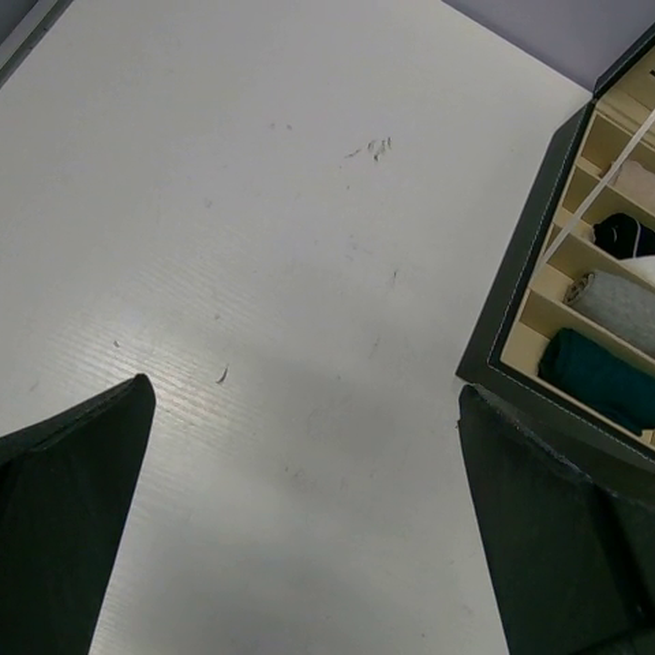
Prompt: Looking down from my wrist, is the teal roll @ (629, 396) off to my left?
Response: nope

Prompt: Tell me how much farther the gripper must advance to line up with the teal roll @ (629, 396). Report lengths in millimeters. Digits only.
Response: 121

